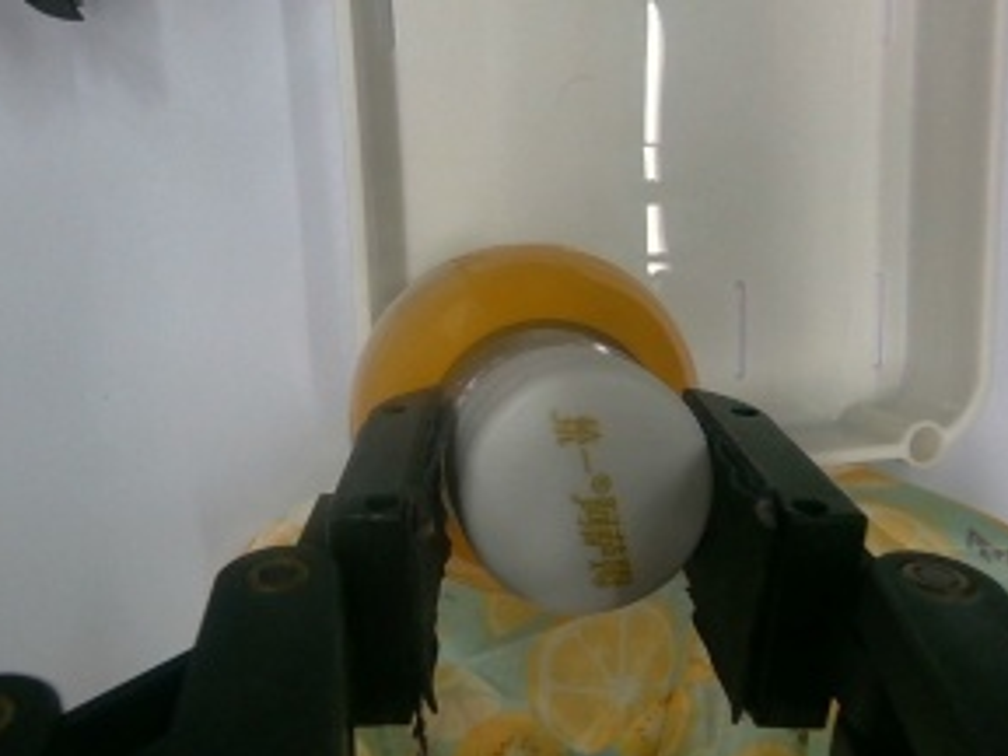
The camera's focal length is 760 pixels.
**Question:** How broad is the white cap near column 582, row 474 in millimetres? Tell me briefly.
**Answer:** Best guess: 30 millimeters.

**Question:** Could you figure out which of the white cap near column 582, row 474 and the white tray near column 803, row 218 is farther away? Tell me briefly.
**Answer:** Probably the white tray.

